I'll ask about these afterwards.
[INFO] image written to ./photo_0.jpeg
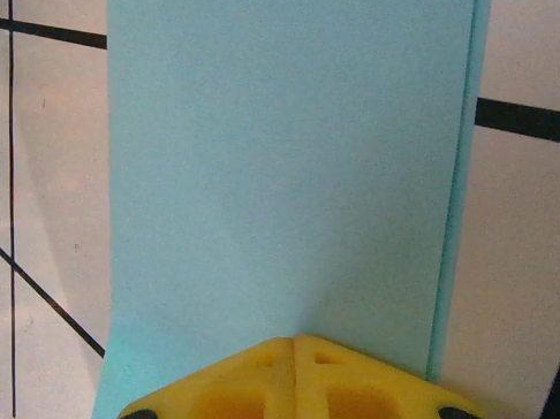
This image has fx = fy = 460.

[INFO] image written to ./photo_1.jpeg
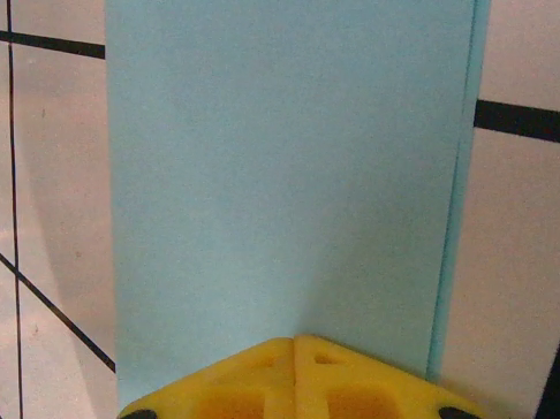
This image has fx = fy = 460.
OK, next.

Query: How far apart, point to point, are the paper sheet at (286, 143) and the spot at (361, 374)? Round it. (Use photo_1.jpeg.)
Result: approximately 4 centimeters
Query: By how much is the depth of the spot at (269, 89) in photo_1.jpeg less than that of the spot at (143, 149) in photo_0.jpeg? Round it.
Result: 3 centimeters
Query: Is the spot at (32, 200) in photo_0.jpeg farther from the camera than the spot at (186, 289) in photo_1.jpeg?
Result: yep
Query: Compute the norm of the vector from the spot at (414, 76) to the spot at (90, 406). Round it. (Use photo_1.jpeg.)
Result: approximately 15 centimeters
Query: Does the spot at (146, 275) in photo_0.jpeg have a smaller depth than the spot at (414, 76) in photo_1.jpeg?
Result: nope
